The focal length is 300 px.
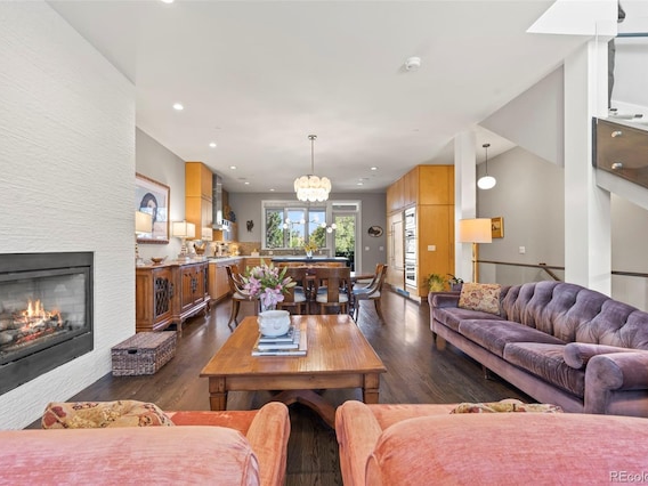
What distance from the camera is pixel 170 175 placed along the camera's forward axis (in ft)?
18.3

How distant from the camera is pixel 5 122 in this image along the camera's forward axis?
1.88 metres

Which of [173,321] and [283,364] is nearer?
[283,364]

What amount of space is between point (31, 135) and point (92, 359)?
1874 millimetres

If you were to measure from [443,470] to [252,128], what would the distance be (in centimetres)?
472

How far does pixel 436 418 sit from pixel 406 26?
112 inches

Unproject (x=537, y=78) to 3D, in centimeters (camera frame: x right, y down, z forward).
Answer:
(231, -179, 334)

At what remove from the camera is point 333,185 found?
9.01 metres

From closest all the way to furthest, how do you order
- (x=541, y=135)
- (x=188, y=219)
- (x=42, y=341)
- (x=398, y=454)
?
(x=398, y=454)
(x=42, y=341)
(x=541, y=135)
(x=188, y=219)

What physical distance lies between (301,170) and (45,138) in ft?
17.4

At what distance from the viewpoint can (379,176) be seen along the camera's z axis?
7884 millimetres

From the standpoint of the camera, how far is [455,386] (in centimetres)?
260

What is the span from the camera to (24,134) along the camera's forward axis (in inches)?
79.1

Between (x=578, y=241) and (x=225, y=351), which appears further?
(x=578, y=241)

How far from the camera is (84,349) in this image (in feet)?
8.42

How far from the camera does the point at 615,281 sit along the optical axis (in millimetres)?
3454

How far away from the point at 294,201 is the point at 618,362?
884cm

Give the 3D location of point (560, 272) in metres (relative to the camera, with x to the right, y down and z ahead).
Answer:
(3.71, 0.45, 4.84)

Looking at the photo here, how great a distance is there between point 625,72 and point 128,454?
4.54 m

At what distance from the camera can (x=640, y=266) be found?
3826 millimetres

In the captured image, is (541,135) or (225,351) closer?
(225,351)

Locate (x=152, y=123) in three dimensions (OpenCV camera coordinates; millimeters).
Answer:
(-2486, -1726, 4345)

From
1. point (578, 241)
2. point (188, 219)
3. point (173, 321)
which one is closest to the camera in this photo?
point (578, 241)
